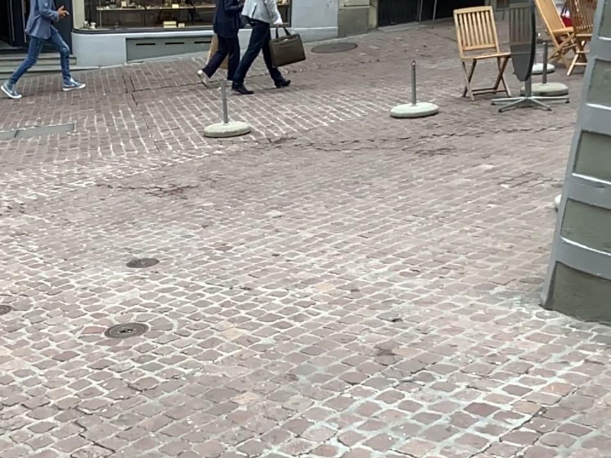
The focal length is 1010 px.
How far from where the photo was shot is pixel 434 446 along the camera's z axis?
125 inches

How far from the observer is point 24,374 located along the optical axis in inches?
159

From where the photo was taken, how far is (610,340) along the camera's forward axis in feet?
12.8

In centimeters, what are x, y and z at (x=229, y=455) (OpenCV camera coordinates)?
(-24, 72, 322)

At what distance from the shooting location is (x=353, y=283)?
4855 millimetres

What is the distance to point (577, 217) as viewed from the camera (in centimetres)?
424

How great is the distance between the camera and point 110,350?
13.9 ft

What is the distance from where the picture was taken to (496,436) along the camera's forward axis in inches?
126

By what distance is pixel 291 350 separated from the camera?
4075 mm

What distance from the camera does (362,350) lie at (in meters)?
4.01
